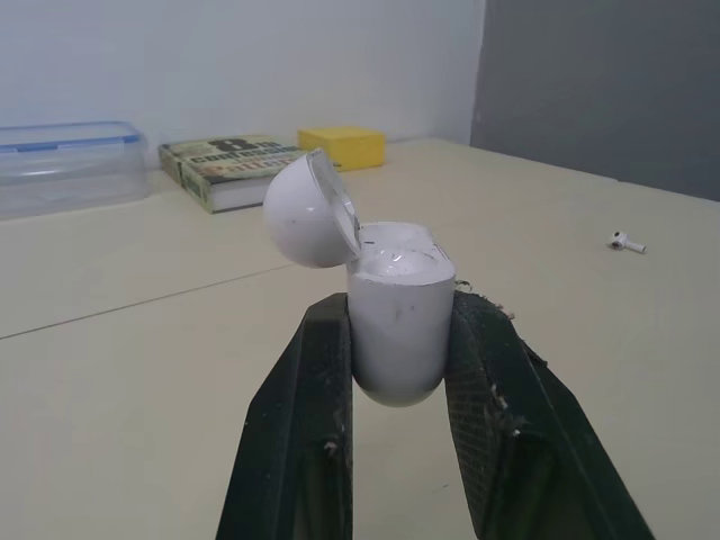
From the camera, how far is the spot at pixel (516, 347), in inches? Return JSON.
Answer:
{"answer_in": 3}
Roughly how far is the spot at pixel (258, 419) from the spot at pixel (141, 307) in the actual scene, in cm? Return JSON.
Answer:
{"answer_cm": 27}
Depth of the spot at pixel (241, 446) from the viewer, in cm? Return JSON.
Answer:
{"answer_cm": 6}
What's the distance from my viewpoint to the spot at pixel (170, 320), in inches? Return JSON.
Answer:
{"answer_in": 11}
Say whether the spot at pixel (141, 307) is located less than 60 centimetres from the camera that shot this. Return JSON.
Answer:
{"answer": true}
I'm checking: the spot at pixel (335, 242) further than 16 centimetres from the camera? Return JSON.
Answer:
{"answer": false}
